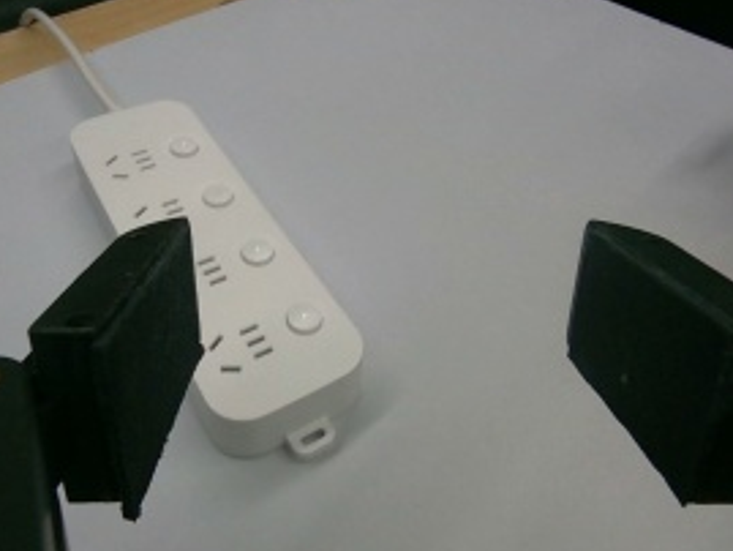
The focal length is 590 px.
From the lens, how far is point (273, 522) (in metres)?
0.224

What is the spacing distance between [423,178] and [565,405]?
0.533ft

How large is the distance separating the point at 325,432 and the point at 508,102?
0.293 meters

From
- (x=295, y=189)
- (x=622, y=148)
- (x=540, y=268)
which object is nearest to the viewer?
(x=540, y=268)

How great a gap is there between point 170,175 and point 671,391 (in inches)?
10.18

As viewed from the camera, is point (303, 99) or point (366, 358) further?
point (303, 99)

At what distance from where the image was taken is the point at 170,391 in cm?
9.4

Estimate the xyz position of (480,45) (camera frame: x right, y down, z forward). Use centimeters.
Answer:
(9.1, -18.6, 48.3)

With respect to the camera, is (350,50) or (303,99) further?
(350,50)

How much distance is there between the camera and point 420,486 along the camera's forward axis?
0.239 metres

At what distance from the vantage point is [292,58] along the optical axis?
0.444 meters

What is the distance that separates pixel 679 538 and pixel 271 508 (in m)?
0.161

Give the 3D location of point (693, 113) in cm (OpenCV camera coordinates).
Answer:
(24.0, -11.9, 44.4)

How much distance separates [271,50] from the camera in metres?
0.449

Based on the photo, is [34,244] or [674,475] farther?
[34,244]

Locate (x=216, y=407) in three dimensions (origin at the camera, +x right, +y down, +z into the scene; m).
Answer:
(-0.055, 0.049, 0.215)

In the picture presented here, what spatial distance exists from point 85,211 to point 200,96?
12.6cm

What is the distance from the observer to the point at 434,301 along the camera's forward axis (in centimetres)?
30.4

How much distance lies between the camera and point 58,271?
287 millimetres

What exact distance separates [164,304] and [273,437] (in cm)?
15.2

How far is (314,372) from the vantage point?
22.9 centimetres

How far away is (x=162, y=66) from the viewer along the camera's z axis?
0.414 m

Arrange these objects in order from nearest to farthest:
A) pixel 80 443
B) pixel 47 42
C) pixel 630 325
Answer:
1. pixel 80 443
2. pixel 630 325
3. pixel 47 42
